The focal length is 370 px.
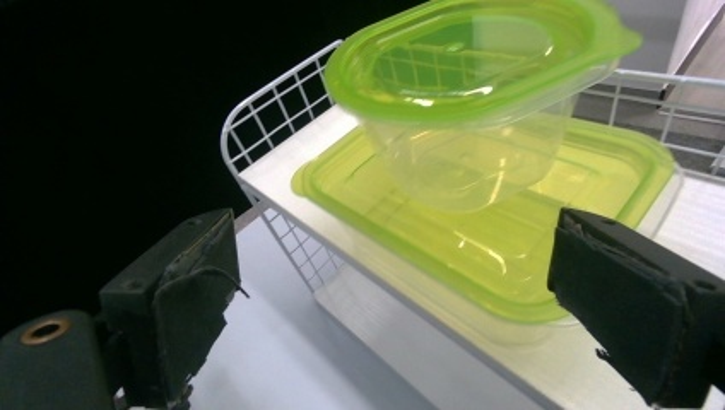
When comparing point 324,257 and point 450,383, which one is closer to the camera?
point 450,383

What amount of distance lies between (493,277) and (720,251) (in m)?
0.115

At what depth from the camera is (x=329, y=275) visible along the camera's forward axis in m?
0.475

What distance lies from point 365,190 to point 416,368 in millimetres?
227

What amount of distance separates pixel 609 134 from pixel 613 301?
127 mm

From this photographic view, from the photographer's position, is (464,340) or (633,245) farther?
(464,340)

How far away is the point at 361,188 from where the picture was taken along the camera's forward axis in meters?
0.201

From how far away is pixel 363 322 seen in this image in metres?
0.398

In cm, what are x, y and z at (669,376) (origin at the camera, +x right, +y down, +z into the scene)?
(5.2, 2.9, 6.2)

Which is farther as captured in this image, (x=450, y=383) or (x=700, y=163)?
(x=700, y=163)

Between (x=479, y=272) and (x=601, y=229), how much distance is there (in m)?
0.067

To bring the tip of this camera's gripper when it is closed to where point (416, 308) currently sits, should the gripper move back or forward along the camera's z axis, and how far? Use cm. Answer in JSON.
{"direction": "forward", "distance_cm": 8.1}

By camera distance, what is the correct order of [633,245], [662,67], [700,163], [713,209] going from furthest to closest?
[662,67]
[700,163]
[713,209]
[633,245]

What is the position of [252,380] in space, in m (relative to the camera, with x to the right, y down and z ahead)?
(-0.120, 0.192, 0.404)

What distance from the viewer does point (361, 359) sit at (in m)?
0.386

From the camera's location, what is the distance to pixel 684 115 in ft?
4.480

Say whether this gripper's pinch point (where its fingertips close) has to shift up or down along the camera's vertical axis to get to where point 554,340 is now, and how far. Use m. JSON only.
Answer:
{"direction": "down", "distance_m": 0.052}

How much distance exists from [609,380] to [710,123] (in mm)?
1662

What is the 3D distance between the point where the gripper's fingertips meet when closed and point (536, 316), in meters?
0.057

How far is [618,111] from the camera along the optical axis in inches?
57.82

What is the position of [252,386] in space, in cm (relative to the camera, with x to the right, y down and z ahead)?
(-11.8, 19.7, 39.8)

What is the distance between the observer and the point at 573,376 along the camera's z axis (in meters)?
0.147

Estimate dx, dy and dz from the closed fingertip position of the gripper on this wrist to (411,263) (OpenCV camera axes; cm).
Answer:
(1.1, 1.8, 3.9)

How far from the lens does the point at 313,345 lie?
0.412 m

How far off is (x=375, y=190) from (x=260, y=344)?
316 mm

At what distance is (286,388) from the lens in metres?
0.387

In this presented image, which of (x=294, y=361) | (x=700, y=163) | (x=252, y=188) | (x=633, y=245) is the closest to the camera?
(x=633, y=245)
